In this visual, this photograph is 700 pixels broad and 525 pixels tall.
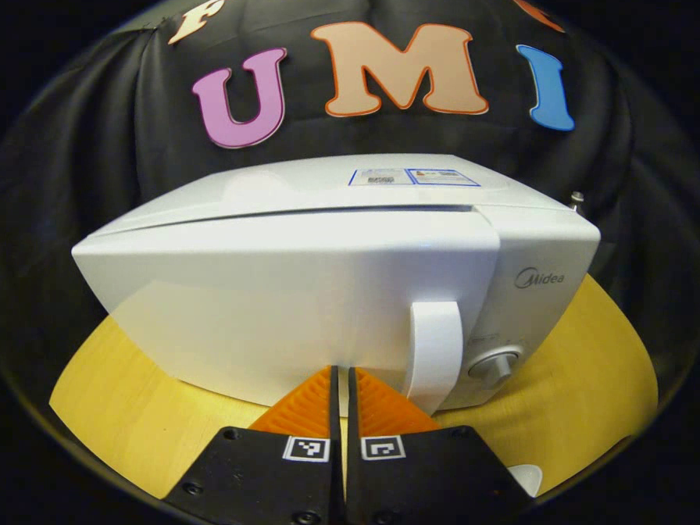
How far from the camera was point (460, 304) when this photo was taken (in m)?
0.099

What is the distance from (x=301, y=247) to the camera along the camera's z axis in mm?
90

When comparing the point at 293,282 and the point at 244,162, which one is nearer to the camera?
the point at 293,282

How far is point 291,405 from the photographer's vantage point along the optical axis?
0.094 m

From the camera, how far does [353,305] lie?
0.104m

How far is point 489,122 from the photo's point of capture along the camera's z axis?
0.390 meters

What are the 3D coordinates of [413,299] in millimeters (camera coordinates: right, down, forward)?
(26, 17, 99)

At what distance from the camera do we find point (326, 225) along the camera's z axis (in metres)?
0.093

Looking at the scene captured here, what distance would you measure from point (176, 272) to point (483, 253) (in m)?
0.141

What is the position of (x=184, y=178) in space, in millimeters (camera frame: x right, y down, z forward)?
(-470, -275, 563)

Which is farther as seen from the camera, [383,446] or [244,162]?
[244,162]

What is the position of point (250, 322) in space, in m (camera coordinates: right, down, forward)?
(-0.052, 0.036, 0.121)

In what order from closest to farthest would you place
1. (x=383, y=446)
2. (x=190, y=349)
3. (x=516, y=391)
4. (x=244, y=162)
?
1. (x=383, y=446)
2. (x=190, y=349)
3. (x=516, y=391)
4. (x=244, y=162)

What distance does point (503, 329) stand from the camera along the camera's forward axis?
11.4cm

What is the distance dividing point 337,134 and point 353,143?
4.1 cm

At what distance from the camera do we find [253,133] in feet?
1.570

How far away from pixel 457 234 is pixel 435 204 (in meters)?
0.029

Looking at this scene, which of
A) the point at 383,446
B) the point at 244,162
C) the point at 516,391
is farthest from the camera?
the point at 244,162

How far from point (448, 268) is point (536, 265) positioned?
0.046 metres

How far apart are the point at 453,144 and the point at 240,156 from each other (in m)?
0.491

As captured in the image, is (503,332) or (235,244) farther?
(503,332)

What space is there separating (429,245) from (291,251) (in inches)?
1.97

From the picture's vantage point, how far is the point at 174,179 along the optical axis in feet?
1.849
